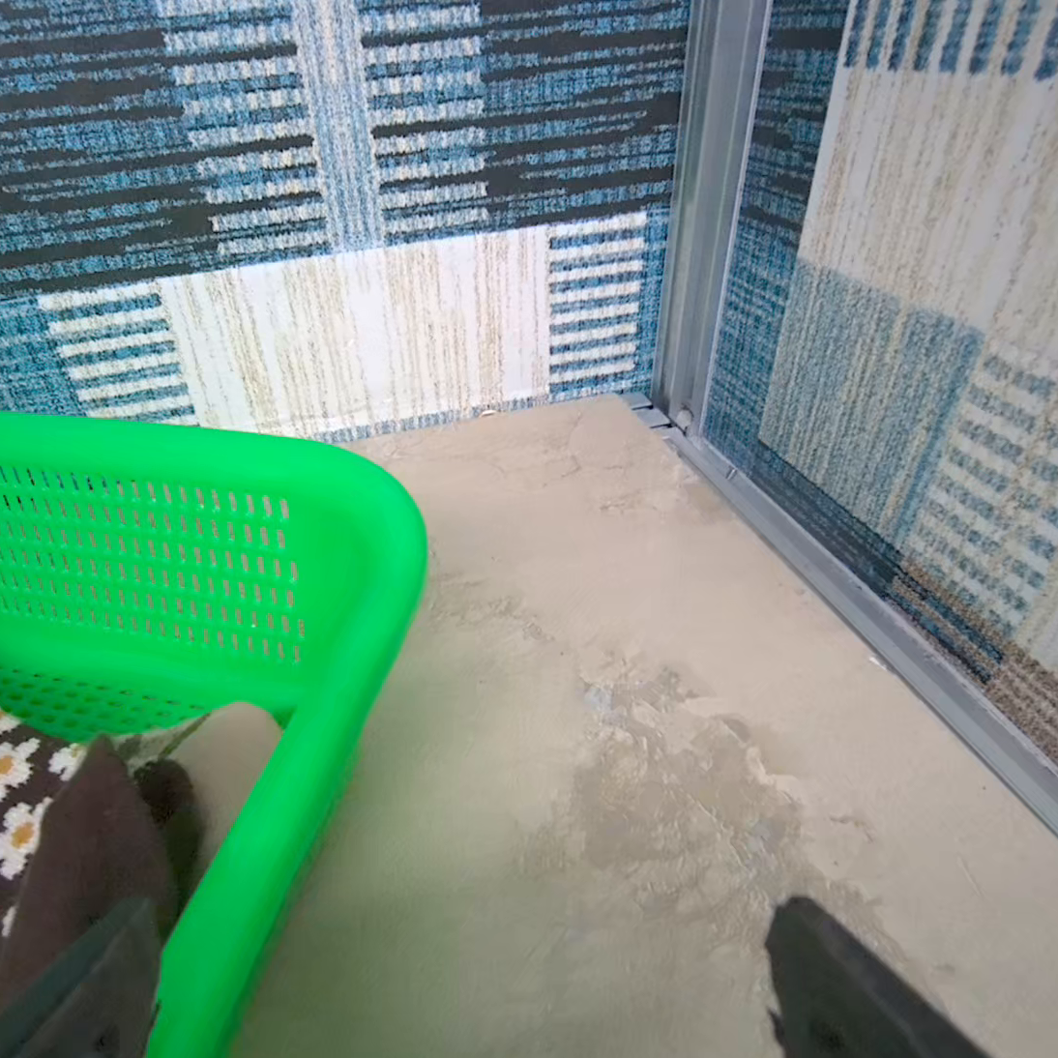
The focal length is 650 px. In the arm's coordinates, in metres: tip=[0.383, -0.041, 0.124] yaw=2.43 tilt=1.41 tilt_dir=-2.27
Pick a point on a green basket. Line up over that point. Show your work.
Green basket: at (149, 573)
Spot straight below the gripper: below the image
Error right in the image ≈ -0.140 m
Error up in the image ≈ 0.174 m
Image right, in the arm's axes = (cos(yaw), sin(yaw)) = (cos(2.43), sin(2.43)) = (-0.757, 0.653)
Image up, in the arm's axes = (-sin(yaw), cos(yaw)) = (-0.653, -0.757)
Move = error right * image right + error up * image up = -0.140 * (-0.757, 0.653) + 0.174 * (-0.653, -0.757) = (-0.008, -0.223) m
New position = tip + move = (0.383, -0.041) + (-0.008, -0.223) = (0.375, -0.264) m
Distance to move = sqrt((-0.008)^2 + (-0.223)^2) = 0.223 m
Lined up before moving (within 0.02 m)? 0.223 >= 0.02, so no
